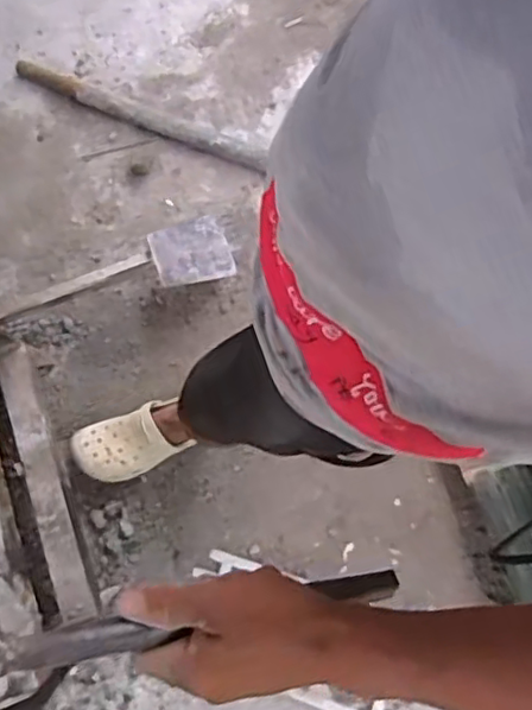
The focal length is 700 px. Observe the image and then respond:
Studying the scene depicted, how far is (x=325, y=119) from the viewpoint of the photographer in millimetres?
338

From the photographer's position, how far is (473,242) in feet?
0.847

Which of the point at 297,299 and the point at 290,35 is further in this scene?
the point at 290,35

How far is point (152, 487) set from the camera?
1.270m

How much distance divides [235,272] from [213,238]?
0.256 feet

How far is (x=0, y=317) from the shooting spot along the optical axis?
49.35 inches

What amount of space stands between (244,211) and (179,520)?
1.948ft

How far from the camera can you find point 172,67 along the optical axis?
141.3 cm

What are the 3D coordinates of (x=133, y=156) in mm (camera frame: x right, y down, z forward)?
(-273, -411, 1375)

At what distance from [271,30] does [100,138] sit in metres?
0.439

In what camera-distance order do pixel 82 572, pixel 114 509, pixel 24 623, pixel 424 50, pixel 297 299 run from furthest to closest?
pixel 114 509 > pixel 82 572 > pixel 24 623 > pixel 297 299 > pixel 424 50

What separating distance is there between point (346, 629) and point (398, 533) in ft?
3.102

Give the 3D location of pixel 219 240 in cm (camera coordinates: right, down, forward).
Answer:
(-9.1, -22.1, 130.0)

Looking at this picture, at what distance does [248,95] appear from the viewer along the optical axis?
1408mm

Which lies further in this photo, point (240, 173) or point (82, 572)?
point (240, 173)

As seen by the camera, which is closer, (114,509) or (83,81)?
(114,509)

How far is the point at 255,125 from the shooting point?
139.4 cm

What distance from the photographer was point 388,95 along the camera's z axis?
281 millimetres

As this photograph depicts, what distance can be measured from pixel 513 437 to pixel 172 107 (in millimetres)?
1184

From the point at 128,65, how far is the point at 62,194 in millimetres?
319

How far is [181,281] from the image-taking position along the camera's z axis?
1270 millimetres

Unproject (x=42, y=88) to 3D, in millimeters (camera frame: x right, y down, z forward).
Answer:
(-473, -565, 1381)

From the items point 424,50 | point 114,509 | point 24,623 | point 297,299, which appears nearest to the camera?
point 424,50
